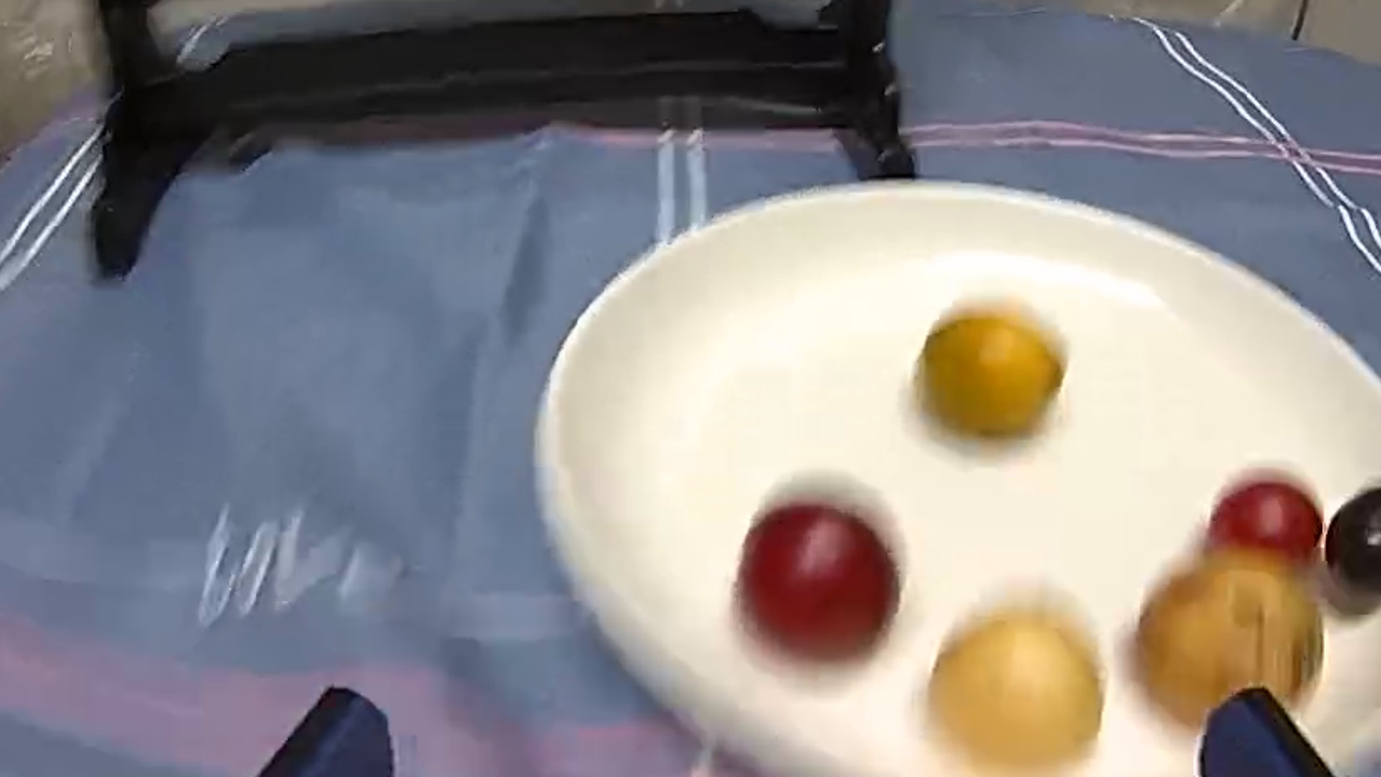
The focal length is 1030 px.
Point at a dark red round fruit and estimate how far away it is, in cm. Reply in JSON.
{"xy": [814, 578], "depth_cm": 21.8}
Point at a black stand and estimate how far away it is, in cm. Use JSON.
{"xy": [769, 71], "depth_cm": 45.0}
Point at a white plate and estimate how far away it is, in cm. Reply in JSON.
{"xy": [740, 365], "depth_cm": 31.9}
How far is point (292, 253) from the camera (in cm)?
36.3
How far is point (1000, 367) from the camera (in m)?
0.28
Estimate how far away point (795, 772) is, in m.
0.19
